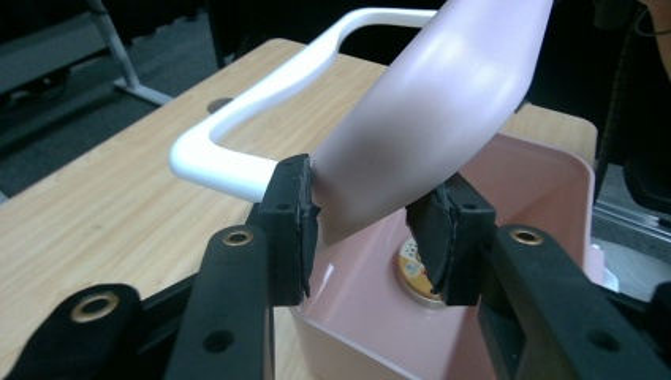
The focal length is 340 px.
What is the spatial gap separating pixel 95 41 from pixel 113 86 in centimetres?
30.5

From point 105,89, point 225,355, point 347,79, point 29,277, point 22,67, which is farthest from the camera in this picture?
point 105,89

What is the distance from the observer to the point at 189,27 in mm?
2288

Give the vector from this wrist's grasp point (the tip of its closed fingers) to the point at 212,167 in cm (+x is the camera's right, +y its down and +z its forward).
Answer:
(-5.1, -0.4, 2.2)

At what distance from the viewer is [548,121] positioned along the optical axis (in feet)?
1.672

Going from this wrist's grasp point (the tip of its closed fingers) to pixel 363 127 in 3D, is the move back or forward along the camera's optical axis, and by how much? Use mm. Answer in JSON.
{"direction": "back", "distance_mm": 21}

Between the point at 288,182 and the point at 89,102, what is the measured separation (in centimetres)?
205.2

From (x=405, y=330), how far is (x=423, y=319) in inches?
0.77

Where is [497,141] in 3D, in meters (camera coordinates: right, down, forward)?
(0.139, -0.042, 0.294)

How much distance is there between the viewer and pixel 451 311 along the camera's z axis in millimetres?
313

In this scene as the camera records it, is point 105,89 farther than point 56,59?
Yes

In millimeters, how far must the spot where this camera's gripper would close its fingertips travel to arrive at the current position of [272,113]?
448

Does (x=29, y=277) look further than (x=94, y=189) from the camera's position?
No

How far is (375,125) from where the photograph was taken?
84 millimetres

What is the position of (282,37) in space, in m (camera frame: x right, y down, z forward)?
(-0.221, -0.634, 1.418)

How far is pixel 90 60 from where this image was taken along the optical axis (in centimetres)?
195.6

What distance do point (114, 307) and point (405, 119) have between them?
0.068 metres

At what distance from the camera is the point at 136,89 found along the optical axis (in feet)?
5.479

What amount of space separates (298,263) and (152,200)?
387mm

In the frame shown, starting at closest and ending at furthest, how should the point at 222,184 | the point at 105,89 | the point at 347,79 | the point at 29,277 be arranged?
the point at 222,184 < the point at 29,277 < the point at 347,79 < the point at 105,89

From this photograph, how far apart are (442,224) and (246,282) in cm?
4.8

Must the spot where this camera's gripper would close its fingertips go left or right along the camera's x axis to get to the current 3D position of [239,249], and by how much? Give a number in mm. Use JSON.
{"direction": "left", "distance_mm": 24}

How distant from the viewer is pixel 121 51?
156.4 centimetres

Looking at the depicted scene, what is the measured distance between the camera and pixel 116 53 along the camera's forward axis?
1.549 m

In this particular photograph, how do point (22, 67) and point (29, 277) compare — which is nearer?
point (29, 277)

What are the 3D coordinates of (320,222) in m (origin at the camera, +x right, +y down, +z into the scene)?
(-0.005, 0.010, 0.110)

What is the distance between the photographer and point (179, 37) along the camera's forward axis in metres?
2.191
